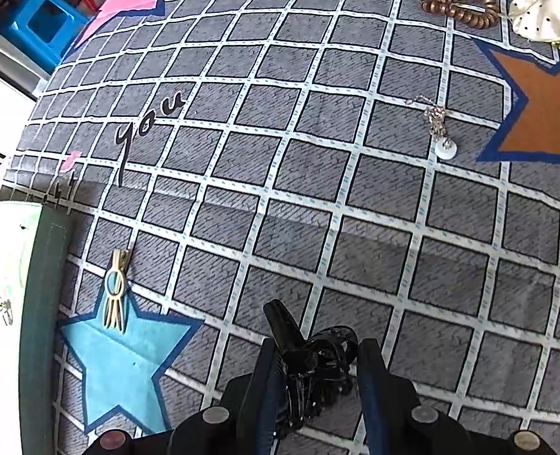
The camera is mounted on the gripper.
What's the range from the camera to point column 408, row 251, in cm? 16.6 cm
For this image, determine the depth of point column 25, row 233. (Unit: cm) 25.1 cm
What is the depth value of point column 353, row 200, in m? 0.179 m
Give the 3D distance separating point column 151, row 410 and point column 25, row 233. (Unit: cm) 19.8 cm
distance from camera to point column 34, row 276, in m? 0.203 m
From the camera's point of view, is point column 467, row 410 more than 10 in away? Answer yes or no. no
